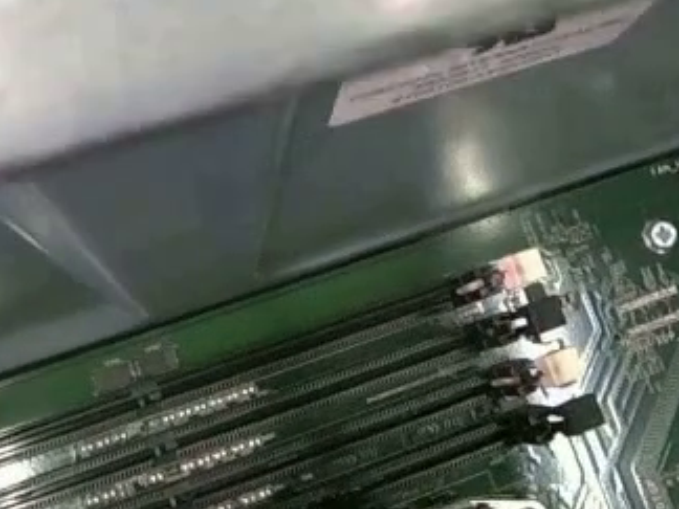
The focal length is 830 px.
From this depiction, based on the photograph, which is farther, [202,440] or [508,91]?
[202,440]

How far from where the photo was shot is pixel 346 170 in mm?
98

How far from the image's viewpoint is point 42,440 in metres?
0.166

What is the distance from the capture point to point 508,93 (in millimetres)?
90

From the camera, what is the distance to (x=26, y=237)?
8.9cm

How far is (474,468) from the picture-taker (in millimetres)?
178

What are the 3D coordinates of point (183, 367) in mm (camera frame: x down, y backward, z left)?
(23, -172, 32)

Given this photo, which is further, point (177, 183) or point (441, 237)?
point (441, 237)

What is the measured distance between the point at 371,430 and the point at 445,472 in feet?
0.059

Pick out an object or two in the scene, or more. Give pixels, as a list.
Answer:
- case wall (273, 28)

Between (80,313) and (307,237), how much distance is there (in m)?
0.042

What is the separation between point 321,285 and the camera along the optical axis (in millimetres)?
178

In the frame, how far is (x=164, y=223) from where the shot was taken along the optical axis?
0.304 ft

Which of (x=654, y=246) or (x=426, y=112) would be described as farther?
(x=654, y=246)

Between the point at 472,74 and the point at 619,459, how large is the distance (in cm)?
13.1

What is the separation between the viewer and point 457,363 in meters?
0.178

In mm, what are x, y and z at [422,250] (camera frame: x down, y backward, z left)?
(-1, -182, -18)

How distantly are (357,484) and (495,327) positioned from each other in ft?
0.142
